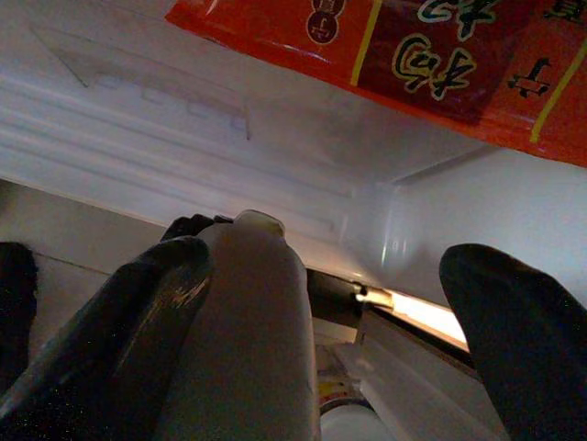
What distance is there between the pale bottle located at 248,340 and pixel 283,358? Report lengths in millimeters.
10 millimeters.
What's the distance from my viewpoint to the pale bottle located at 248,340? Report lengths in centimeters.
9.6 centimeters.
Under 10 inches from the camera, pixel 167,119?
No.
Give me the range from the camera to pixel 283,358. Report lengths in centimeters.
9.5 centimeters.
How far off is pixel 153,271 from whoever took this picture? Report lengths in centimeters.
7.3 centimeters.
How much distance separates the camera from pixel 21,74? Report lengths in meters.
0.345 meters.
